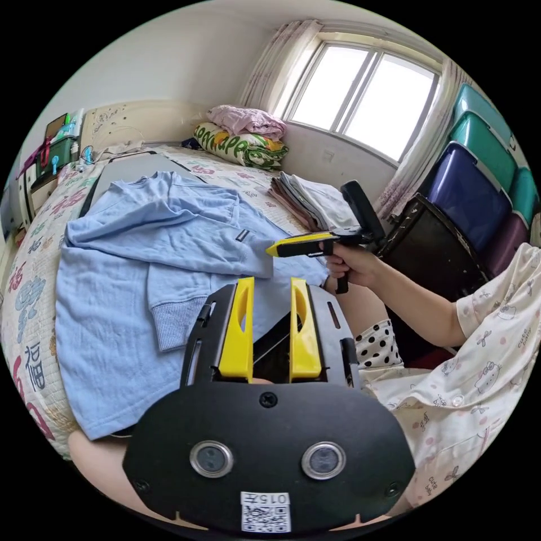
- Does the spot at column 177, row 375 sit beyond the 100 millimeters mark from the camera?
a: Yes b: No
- a
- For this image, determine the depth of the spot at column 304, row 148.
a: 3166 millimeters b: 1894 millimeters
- b
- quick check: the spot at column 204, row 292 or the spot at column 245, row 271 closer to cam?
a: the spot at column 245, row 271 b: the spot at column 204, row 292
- b
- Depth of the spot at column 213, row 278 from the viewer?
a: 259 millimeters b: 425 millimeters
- b
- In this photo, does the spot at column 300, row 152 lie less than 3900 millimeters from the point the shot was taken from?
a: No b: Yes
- b
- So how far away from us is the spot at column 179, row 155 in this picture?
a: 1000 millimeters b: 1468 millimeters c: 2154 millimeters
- b
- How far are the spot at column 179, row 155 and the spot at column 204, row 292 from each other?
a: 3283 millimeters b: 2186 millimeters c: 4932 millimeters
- b
